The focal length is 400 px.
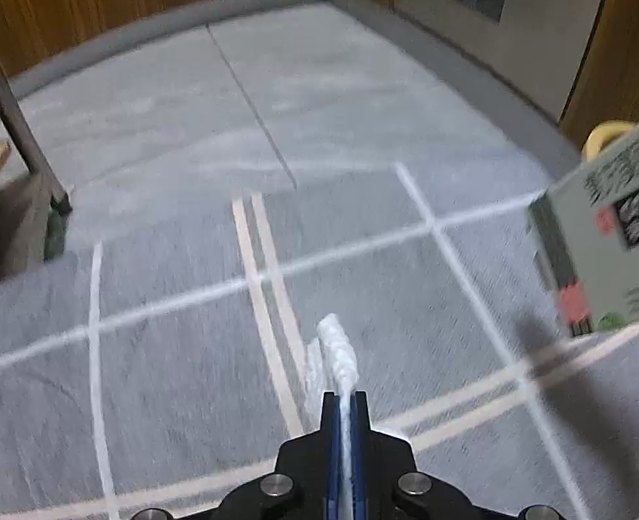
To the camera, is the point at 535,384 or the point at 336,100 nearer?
the point at 535,384

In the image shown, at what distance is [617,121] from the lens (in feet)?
1.495

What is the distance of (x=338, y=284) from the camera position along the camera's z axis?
25.4 centimetres

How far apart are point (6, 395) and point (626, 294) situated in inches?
14.28

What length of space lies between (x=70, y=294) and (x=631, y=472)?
39.7 cm

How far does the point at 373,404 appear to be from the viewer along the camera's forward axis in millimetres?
206

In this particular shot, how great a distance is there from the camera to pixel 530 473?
0.568ft

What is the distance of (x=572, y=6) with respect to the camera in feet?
1.441

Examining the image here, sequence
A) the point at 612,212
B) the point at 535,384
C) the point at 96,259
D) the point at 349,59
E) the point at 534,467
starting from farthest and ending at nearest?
the point at 349,59
the point at 96,259
the point at 535,384
the point at 534,467
the point at 612,212

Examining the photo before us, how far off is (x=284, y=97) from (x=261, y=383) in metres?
0.751

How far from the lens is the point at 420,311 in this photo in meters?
0.239

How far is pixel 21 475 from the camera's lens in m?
0.175

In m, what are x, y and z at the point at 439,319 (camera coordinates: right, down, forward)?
(0.073, 0.035, 0.236)

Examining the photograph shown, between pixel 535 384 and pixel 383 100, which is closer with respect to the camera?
pixel 535 384

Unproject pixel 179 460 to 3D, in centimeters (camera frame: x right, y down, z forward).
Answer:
(-7.7, 10.5, 18.9)

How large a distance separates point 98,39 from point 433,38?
1055 mm

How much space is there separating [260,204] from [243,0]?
1263mm

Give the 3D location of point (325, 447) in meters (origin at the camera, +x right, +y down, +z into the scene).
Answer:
(0.001, 0.044, 0.089)

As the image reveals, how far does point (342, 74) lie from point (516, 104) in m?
0.416

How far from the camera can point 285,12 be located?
122.3cm

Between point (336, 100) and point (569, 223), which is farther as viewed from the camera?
point (336, 100)

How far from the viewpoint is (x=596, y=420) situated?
0.607ft

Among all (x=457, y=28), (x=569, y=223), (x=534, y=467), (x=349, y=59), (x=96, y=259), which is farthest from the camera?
(x=349, y=59)
